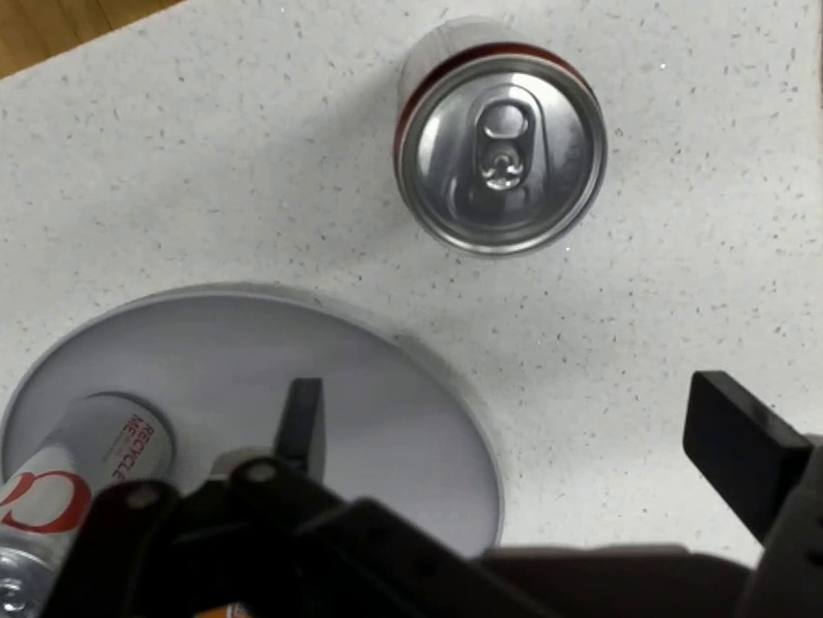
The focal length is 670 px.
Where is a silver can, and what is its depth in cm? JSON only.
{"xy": [502, 132], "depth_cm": 17.5}
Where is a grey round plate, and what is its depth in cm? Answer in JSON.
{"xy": [202, 350], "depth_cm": 32.5}
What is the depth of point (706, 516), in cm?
36.8
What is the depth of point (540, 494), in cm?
36.5
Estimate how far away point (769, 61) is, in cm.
25.7
